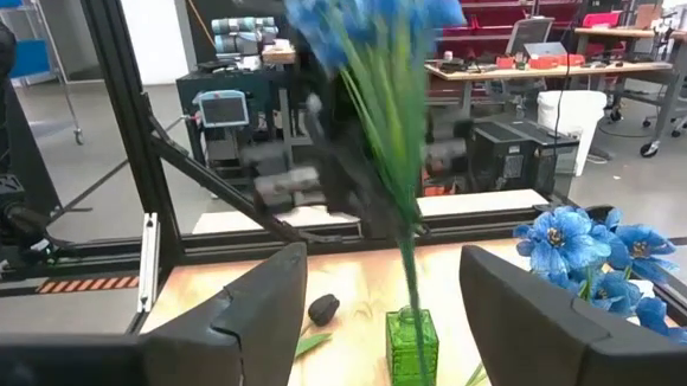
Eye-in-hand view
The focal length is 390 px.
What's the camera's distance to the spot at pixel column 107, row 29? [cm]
49.9 centimeters
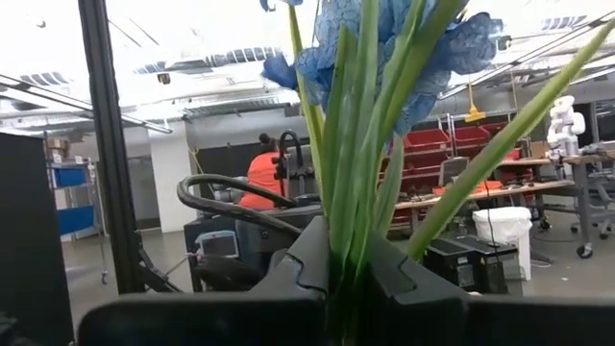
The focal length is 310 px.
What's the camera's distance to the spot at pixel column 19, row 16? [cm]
288.8 centimeters
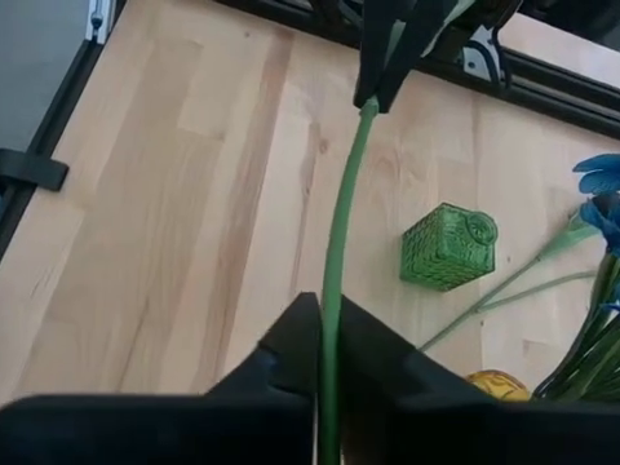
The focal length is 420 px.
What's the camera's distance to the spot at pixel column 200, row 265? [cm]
34.9 centimeters
